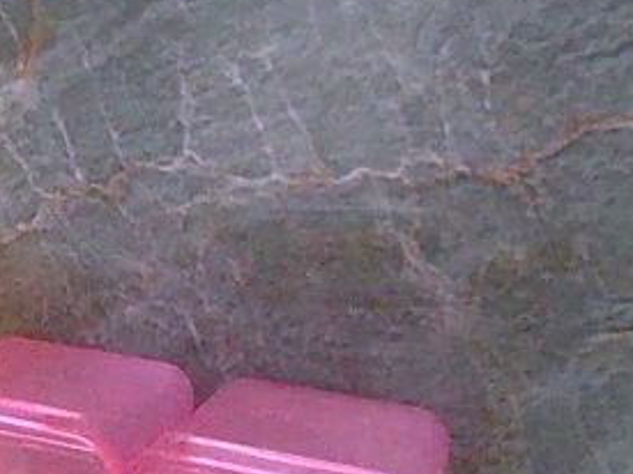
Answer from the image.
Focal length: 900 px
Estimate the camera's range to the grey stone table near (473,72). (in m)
0.088 meters.
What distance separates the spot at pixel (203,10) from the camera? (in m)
0.093 meters.
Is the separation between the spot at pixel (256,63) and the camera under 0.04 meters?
Nope.
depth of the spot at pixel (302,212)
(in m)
0.095 meters.
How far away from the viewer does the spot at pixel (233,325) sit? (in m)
0.100 meters.
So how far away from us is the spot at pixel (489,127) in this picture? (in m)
0.088 meters.
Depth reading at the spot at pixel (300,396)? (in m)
0.097 meters.
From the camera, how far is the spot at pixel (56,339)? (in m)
0.107 meters.
